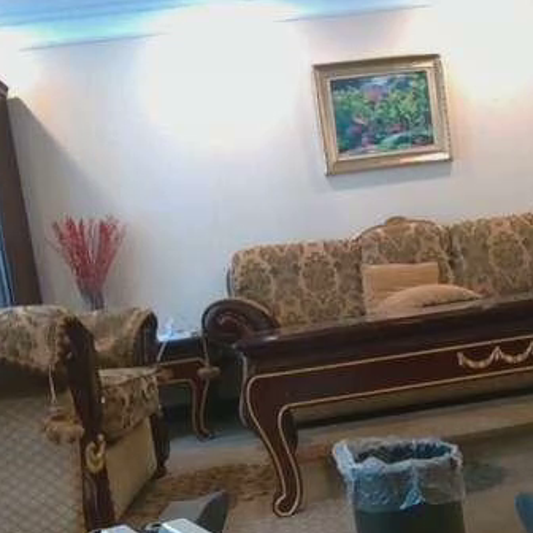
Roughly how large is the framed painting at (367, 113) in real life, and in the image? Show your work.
Actual size: about 77.0 cm
Endpoints: (321, 119), (444, 105)
Size in pixels = sqrt((444 - 321)^2 + (119 - 105)^2) = 124 px
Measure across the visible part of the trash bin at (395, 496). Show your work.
Actual size: about 21.4 cm
Endpoints: (349, 498), (461, 495)
Size in pixels = sqrt((461 - 349)^2 + (498 - 495)^2) = 112 px
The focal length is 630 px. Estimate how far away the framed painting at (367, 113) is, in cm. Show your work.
Depth = focal length * actual size / size in pixels = 630 * 77.0 / 124 = 391.2 cm
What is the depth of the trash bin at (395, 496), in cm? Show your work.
Depth = focal length * actual size / size in pixels = 630 * 21.4 / 112 = 120.4 cm
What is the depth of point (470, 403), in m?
3.07
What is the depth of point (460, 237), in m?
3.67
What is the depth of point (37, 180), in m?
3.69
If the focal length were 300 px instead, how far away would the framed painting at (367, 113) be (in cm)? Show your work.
Depth = focal length * actual size / size in pixels = 300 * 77.0 / 124 = 186.3 cm
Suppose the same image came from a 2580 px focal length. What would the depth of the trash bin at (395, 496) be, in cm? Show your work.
Depth = focal length * actual size / size in pixels = 2580 * 21.4 / 112 = 493.0 cm
